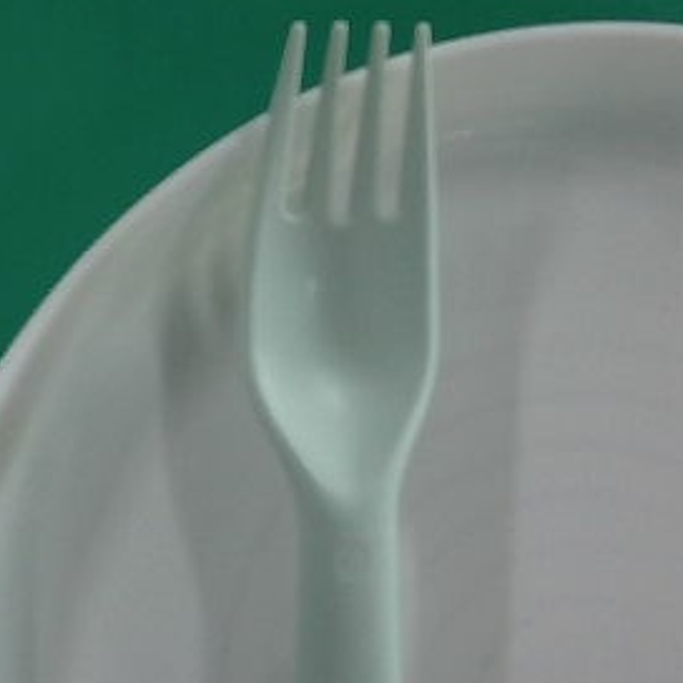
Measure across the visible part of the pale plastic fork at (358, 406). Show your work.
Real span ≈ 2.2 cm
Edges: (259, 406), (425, 406)
Span in the image = 425 - 259 = 166 px
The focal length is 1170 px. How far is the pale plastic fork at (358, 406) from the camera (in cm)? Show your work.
Distance = focal length × real span / span in the image = 1170 × 2.2 / 166 = 15.5 cm
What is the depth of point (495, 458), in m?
0.163
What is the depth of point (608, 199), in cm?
16.5
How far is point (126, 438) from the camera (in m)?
0.160
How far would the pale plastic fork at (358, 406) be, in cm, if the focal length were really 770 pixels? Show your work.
Distance = focal length × real span / span in the image = 770 × 2.2 / 166 = 10.2 cm
